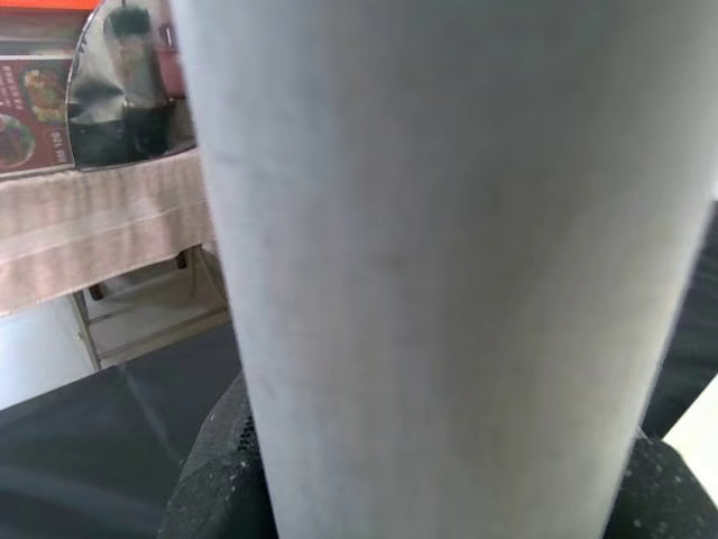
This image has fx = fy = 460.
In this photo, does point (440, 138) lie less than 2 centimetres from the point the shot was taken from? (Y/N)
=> N
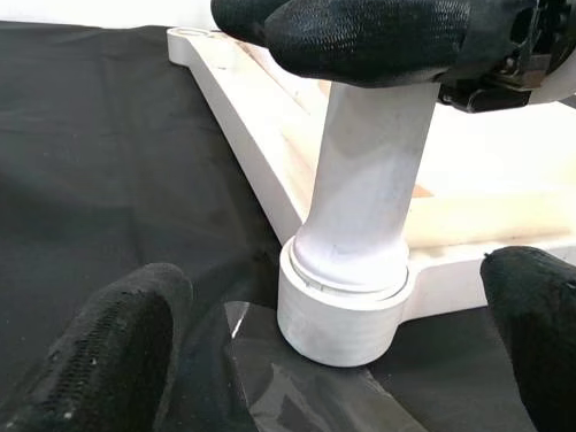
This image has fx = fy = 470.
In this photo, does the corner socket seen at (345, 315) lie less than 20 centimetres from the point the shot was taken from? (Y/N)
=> Y
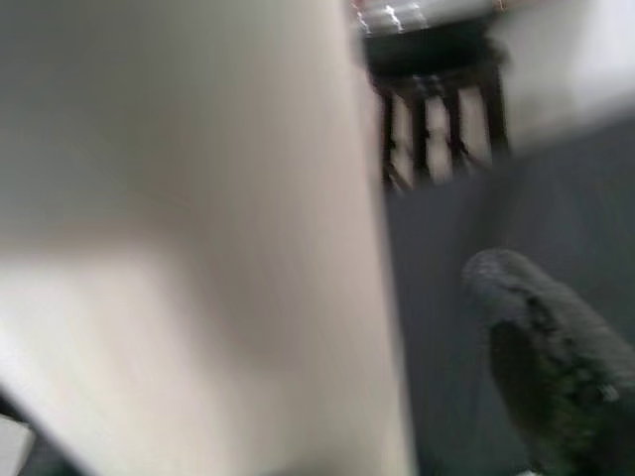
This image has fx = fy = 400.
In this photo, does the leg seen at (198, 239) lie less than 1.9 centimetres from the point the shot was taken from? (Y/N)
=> N
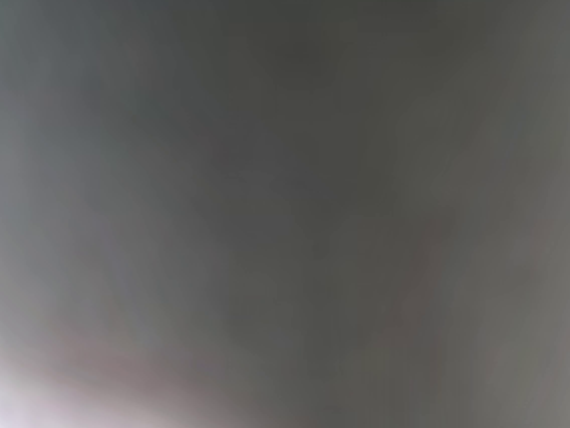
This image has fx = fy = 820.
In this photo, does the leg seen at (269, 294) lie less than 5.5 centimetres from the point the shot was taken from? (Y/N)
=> Y
